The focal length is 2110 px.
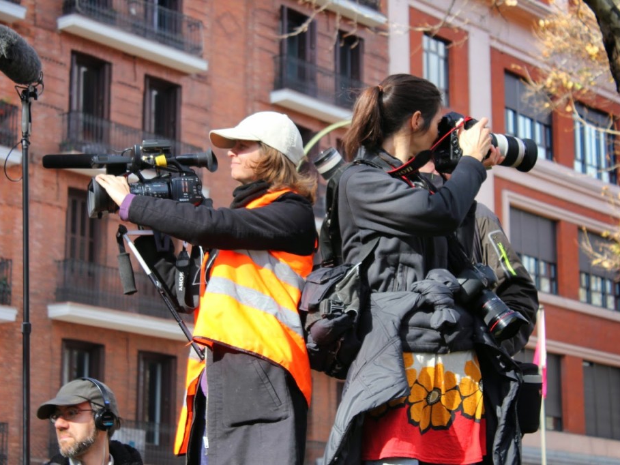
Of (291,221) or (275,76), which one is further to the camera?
(275,76)

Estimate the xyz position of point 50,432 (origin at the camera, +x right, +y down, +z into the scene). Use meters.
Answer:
(-4.99, 3.85, 40.58)

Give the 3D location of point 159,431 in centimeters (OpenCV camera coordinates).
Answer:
(-306, 407, 4312)

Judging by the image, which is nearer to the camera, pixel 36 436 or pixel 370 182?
pixel 370 182

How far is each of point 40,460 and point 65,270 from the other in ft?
12.5

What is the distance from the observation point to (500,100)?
56880 mm

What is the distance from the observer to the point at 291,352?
25.0 feet

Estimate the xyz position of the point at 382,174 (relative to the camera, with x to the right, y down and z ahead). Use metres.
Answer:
(0.26, -0.21, 7.43)

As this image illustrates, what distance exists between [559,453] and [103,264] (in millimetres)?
16492

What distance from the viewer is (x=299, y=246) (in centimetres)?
826

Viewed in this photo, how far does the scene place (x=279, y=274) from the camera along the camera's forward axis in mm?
8065

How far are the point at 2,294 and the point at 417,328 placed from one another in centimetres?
3294

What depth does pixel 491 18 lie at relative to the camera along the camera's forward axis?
2187 inches

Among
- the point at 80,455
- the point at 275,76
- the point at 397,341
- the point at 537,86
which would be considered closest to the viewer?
the point at 397,341

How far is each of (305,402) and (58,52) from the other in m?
35.0

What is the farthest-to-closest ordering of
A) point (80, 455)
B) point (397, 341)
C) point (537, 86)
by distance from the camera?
point (537, 86) > point (80, 455) > point (397, 341)

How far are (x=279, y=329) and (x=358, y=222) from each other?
539 mm

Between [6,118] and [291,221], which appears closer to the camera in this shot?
[291,221]

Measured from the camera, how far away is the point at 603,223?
62.0 meters

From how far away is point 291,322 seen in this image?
25.5ft

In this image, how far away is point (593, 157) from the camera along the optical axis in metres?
62.6

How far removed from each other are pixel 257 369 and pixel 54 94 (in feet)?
115

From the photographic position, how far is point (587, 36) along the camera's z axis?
122 ft
